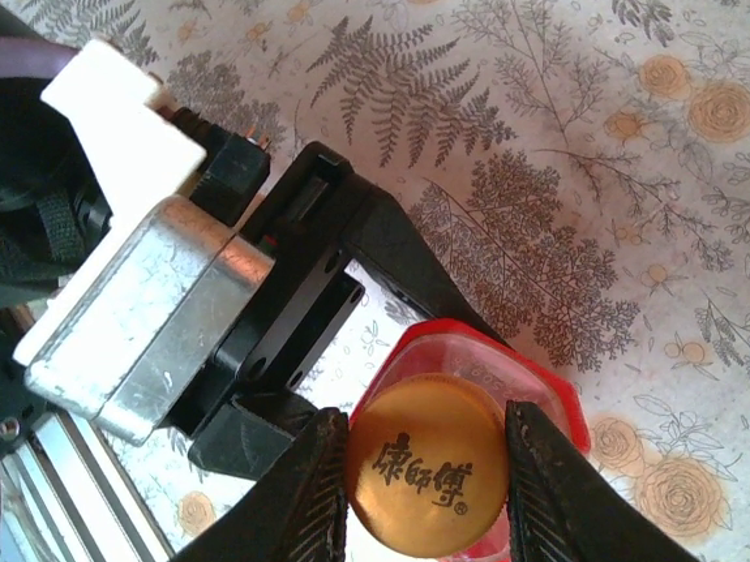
How far from the camera would you say the gold-orange cap located at (428, 451) is? I need it in cm.
Answer: Approx. 8.7 centimeters.
